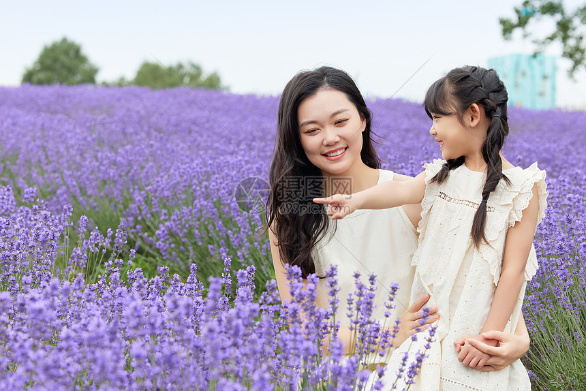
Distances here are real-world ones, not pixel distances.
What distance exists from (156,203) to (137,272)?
1.71 metres

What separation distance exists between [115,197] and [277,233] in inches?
78.0

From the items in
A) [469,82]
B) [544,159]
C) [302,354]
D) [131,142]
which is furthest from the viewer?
[131,142]

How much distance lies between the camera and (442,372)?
1686 millimetres

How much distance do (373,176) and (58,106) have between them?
6589mm

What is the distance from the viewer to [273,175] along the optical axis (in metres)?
2.17

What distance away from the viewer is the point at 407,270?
204cm

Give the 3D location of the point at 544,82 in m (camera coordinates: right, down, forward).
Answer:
(6.85, -3.08, 14.19)

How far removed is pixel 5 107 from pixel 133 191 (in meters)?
4.78

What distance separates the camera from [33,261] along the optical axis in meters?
2.11

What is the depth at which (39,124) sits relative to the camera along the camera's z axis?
551 cm

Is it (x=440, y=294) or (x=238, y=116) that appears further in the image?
(x=238, y=116)

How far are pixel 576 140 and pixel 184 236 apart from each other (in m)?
4.79

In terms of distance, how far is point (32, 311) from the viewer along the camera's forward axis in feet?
3.57

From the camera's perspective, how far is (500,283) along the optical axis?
1.68m

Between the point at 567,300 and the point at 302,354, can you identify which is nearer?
the point at 302,354

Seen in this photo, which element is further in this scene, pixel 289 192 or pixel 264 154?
pixel 264 154

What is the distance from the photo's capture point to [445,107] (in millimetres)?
1776

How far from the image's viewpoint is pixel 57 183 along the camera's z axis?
388 centimetres

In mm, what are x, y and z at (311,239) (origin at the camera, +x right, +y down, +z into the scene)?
(71, 173, 2049)

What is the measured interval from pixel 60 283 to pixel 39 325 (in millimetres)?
1000

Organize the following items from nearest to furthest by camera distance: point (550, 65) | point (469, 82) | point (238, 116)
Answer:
point (469, 82) → point (238, 116) → point (550, 65)

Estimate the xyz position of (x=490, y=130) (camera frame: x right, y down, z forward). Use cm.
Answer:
(66, -22, 175)
